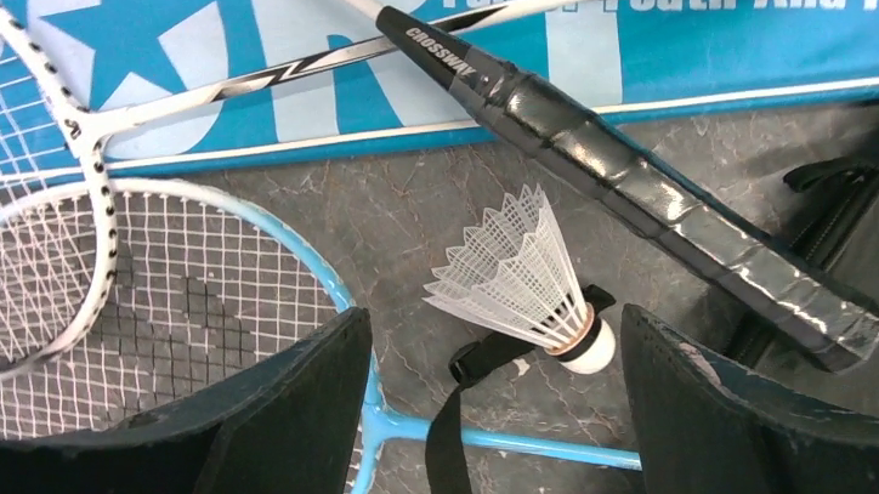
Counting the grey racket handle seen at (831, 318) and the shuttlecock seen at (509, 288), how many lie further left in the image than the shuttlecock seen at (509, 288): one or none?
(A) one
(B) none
B
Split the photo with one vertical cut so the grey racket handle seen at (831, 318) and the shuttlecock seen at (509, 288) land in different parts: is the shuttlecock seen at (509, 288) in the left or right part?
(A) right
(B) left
B
